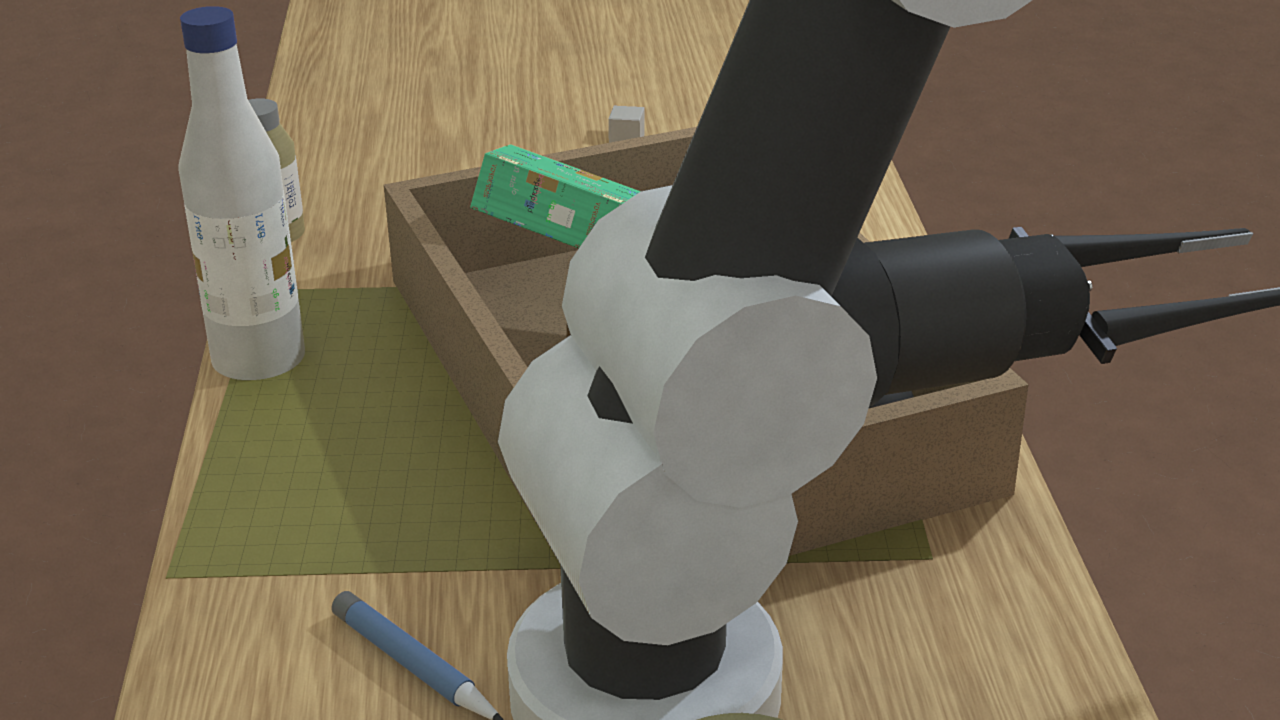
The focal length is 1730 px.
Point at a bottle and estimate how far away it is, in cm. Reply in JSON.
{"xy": [236, 212], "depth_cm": 103.1}
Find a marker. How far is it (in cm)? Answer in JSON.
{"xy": [411, 654], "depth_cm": 85.7}
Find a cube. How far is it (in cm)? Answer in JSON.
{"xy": [626, 123], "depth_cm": 136.7}
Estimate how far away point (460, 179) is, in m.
1.165
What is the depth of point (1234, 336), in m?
2.491
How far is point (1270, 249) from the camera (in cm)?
270.9
